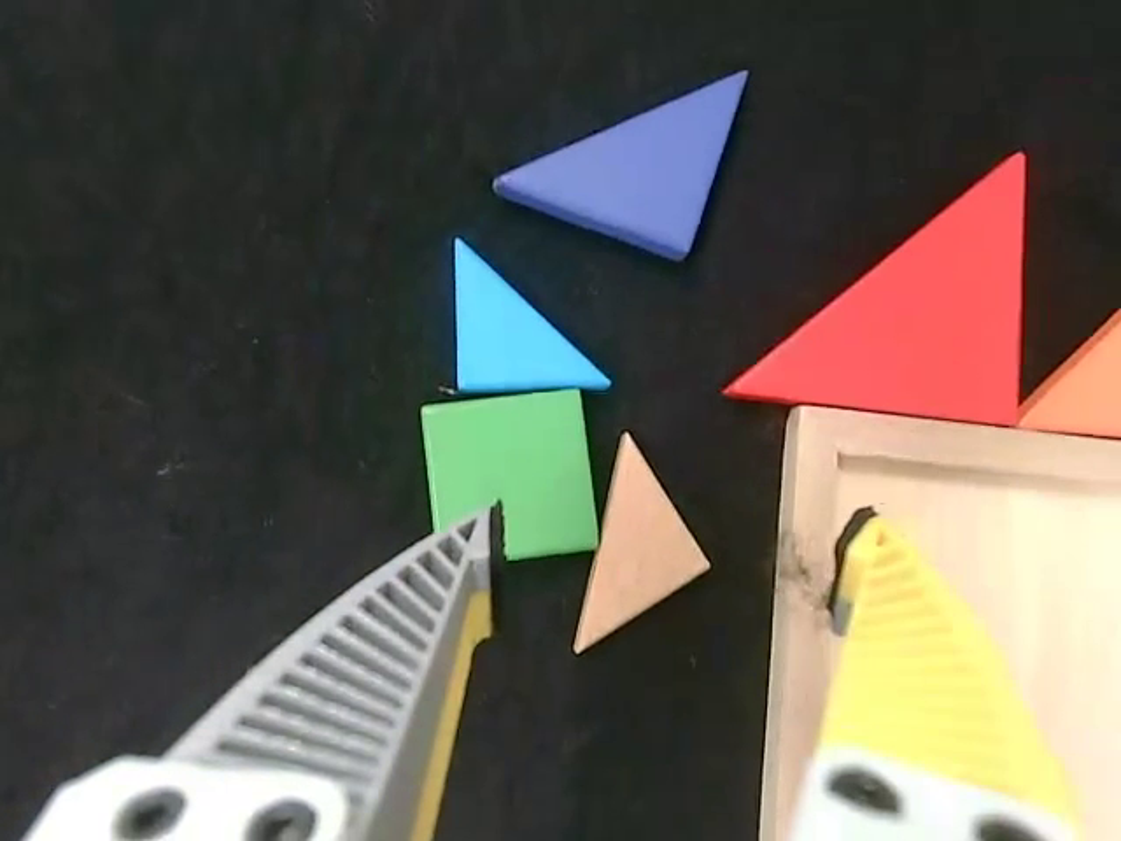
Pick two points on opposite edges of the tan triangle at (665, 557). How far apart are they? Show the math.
True span ≈ 2.4 cm
Endpoints: (601, 543), (709, 567)
Span in the image = √((709 − 601)² + (567 − 543)²) = 111 px
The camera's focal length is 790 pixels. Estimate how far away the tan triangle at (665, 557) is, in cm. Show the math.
Distance from the camera = focal length × true span / span in the image = 790 × 2.4 / 111 = 17.1 cm
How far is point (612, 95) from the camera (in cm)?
19.3
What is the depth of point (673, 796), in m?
0.175
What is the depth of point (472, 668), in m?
0.175
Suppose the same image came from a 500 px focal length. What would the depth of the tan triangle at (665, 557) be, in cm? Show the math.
Distance from the camera = focal length × true span / span in the image = 500 × 2.4 / 111 = 10.8 cm
